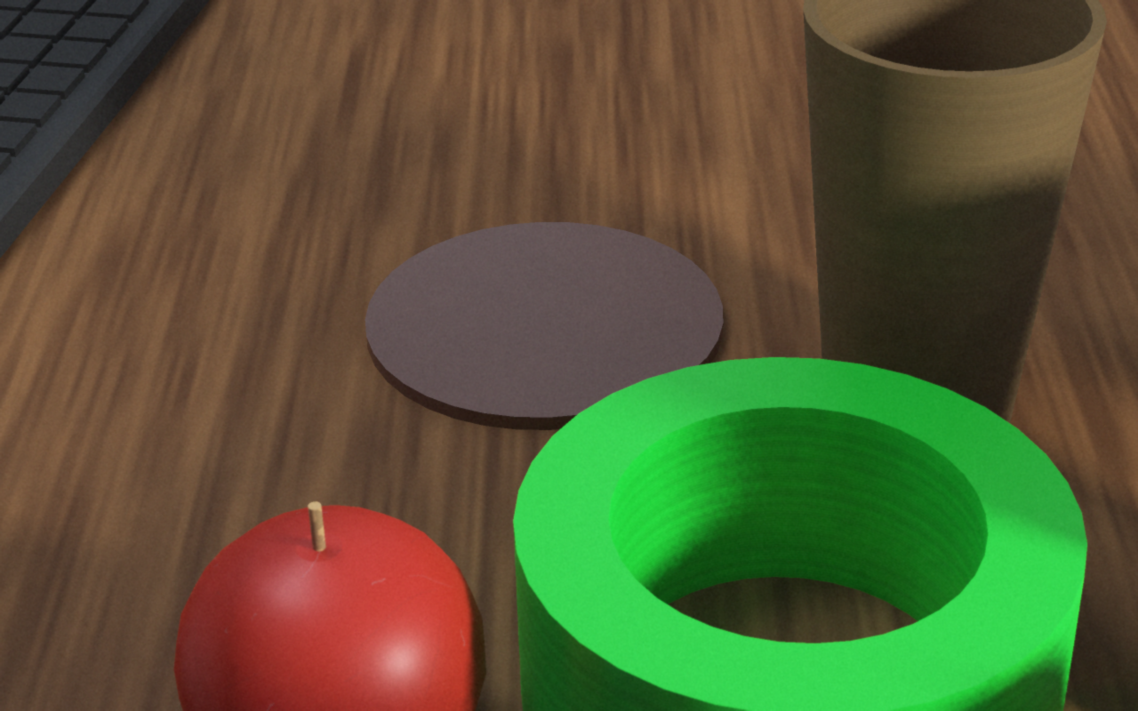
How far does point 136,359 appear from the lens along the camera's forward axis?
1.827 feet

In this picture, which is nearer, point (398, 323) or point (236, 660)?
point (236, 660)

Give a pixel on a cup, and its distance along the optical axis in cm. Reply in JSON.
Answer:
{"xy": [942, 178], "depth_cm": 45.9}

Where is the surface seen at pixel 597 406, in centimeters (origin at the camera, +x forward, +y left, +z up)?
(45.2, -0.6, -1.1)

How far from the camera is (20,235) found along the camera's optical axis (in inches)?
24.10

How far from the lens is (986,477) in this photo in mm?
428

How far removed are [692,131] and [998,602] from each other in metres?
0.290

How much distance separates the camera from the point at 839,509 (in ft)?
1.519

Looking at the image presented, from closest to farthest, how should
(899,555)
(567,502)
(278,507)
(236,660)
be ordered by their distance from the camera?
(236,660), (567,502), (899,555), (278,507)

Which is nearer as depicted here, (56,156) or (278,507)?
(278,507)

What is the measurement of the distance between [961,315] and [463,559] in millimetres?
129

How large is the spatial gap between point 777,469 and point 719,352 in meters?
0.098

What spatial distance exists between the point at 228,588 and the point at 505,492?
0.392 ft

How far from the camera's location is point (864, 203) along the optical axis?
0.472 metres

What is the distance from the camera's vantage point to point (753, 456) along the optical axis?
45.7 cm

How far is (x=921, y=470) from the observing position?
44.3 centimetres

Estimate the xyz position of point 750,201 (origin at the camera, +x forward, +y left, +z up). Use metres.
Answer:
(0.620, -0.054, 0.046)

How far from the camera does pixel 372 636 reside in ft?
1.275
